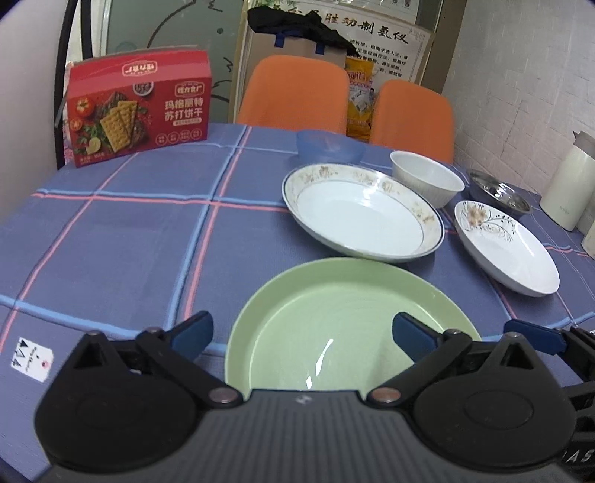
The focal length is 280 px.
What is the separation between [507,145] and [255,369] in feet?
3.660

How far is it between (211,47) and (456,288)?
1482 millimetres

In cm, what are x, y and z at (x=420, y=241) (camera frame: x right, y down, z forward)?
(11.9, -0.6, 27.2)

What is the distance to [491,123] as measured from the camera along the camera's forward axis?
869 millimetres

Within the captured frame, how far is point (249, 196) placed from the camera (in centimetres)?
29.9

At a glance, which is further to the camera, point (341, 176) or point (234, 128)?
point (234, 128)

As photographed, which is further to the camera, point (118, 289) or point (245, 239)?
point (245, 239)

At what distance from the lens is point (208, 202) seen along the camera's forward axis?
0.276 m

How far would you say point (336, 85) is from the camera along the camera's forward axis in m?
0.806

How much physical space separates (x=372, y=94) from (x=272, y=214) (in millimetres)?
1224

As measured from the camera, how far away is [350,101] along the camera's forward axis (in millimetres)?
1145

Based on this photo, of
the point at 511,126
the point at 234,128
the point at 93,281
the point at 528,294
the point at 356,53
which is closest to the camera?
the point at 93,281

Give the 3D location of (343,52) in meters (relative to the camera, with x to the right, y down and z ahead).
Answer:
(0.161, -0.839, 0.975)

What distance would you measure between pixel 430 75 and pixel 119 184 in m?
1.515

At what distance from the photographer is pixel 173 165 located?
13.00 inches

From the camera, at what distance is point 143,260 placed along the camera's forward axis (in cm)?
19.9

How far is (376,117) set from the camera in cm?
89.4

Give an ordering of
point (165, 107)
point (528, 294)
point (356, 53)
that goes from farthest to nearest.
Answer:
point (356, 53)
point (165, 107)
point (528, 294)

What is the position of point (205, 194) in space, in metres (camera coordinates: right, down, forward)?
(-0.112, -0.058, 0.287)

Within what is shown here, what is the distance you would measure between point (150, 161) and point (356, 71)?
115.5 centimetres

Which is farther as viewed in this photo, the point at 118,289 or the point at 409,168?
the point at 409,168

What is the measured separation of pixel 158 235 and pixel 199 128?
0.814 feet

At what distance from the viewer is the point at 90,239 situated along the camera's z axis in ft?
0.661
